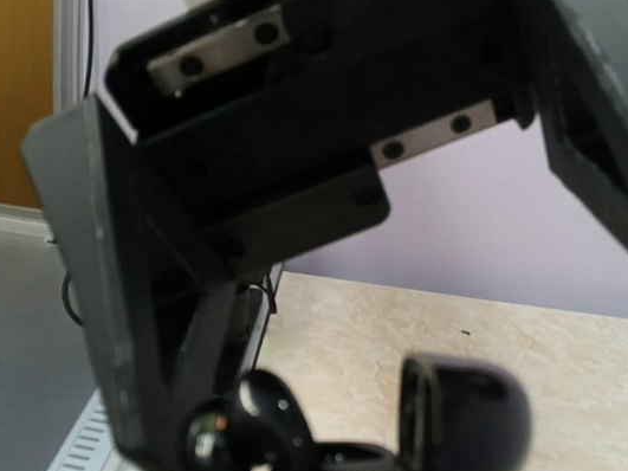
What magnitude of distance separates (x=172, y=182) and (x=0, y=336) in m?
0.507

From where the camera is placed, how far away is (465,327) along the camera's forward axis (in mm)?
689

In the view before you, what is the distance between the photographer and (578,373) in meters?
0.622

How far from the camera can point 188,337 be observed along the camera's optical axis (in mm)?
124

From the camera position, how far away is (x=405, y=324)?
2.228 ft

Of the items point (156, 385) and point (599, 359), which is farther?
point (599, 359)

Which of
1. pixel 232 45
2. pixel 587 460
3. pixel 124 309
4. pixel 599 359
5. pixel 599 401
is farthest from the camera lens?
pixel 599 359

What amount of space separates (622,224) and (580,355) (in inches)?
24.31

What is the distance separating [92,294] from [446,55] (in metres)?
0.094

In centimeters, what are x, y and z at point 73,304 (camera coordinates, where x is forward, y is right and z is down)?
(63.0, -26.2, 7.5)

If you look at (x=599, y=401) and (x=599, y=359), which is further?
(x=599, y=359)

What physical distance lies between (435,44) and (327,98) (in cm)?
2.8

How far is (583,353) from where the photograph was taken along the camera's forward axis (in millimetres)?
661

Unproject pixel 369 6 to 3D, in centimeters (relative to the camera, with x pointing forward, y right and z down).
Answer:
(12.2, 1.2, -4.8)

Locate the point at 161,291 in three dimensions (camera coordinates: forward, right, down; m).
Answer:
(0.142, -0.037, 0.013)

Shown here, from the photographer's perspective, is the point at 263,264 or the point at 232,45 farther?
the point at 263,264

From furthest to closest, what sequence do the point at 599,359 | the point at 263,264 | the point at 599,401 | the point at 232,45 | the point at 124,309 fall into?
the point at 599,359 → the point at 599,401 → the point at 263,264 → the point at 232,45 → the point at 124,309

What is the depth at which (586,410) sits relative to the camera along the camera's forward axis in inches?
22.13

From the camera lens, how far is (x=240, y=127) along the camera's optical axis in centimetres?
14.3

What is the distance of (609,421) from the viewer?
54.7 centimetres

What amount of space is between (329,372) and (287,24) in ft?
1.618

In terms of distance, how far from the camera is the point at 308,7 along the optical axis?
0.121m

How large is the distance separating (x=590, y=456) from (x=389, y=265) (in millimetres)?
373
